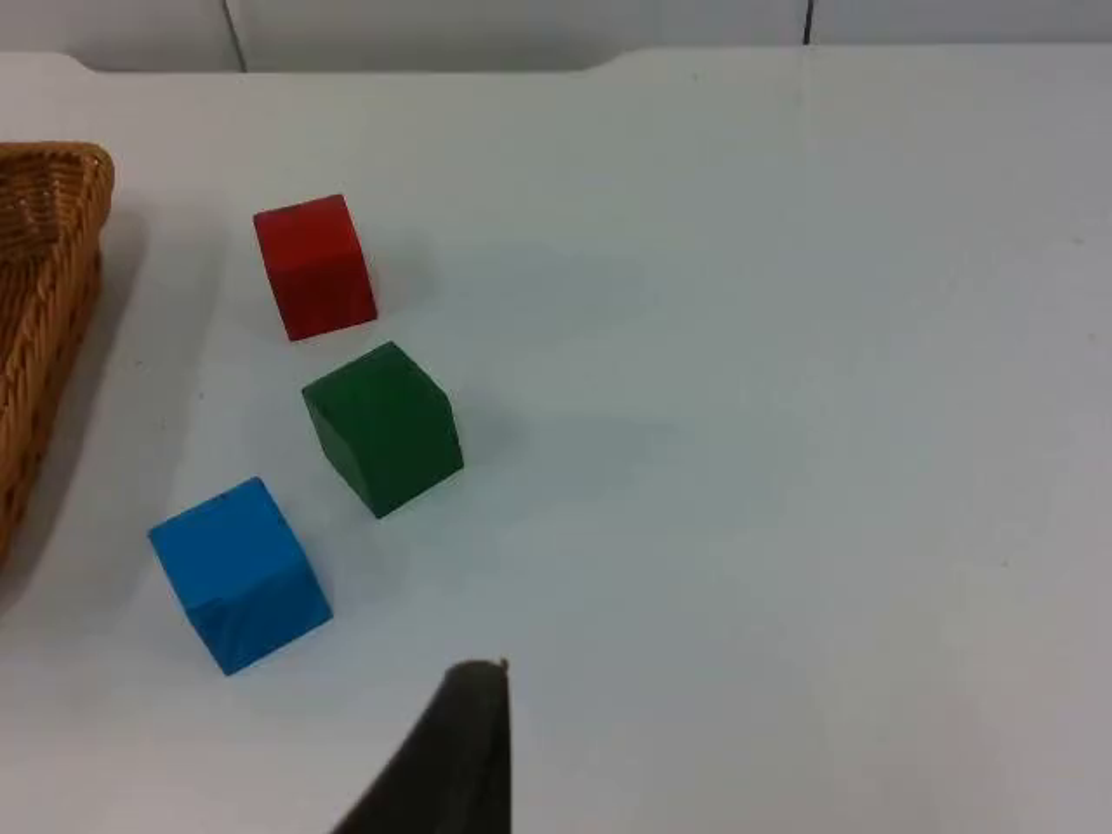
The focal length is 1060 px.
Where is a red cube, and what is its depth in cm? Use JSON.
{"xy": [315, 264], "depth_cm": 53.6}
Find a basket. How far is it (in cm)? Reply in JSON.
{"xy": [52, 193], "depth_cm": 59.2}
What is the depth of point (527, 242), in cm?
61.1
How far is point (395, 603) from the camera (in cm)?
45.9
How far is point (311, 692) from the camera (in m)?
0.434
